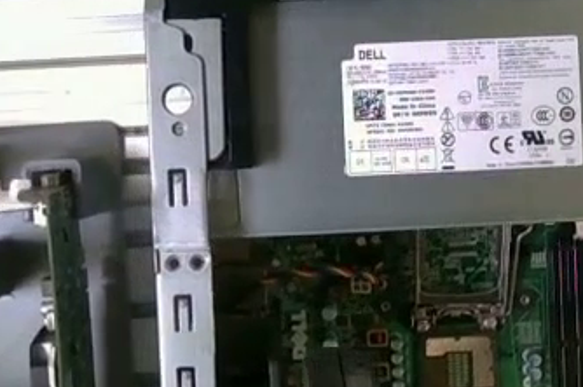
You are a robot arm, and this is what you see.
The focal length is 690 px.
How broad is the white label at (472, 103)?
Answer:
Best guess: 4.2 cm.
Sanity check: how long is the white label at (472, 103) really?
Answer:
Looks like 7.7 cm.
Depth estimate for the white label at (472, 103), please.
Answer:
Maybe 22.3 cm.
